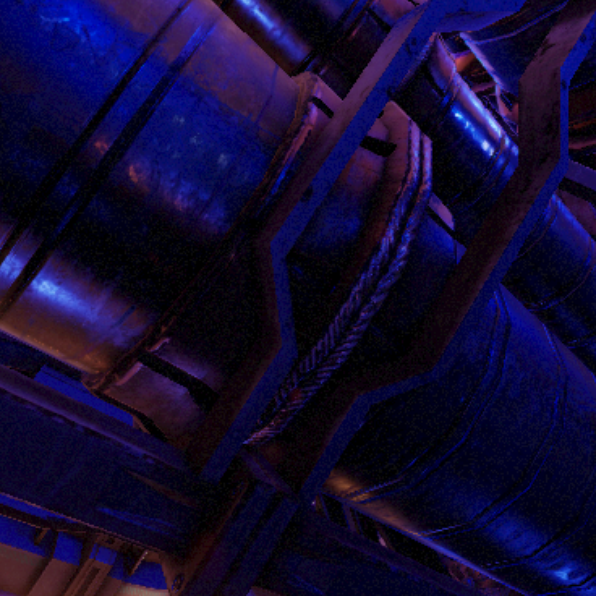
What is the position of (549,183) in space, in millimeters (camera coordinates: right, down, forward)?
(818, -365, 1640)

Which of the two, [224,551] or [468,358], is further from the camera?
[468,358]

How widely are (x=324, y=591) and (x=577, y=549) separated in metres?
1.68

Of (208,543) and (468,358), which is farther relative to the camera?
(468,358)

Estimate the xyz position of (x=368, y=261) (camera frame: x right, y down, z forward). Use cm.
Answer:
(21, -10, 148)

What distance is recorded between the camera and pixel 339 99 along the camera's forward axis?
1.88 metres

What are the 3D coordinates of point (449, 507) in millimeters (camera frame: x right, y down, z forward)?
(659, 907, 2145)

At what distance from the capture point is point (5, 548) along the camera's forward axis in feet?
26.0

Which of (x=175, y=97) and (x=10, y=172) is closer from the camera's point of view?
(x=10, y=172)

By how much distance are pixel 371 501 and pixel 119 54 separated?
187 centimetres

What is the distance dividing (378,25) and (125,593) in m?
9.47

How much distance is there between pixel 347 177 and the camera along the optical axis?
1.64m

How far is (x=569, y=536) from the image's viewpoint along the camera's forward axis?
7.78ft

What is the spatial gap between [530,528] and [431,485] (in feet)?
2.16

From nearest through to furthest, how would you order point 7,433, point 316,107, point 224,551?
point 7,433 < point 224,551 < point 316,107

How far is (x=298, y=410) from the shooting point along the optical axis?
154 cm

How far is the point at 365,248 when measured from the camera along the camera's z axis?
4.97 feet

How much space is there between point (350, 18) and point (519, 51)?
111cm

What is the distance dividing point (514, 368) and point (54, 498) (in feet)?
5.64

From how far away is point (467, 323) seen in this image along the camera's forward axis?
1.58 metres

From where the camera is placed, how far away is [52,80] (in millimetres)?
1321

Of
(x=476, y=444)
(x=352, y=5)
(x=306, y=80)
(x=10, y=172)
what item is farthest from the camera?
(x=352, y=5)

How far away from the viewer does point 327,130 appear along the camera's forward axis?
4.82 ft
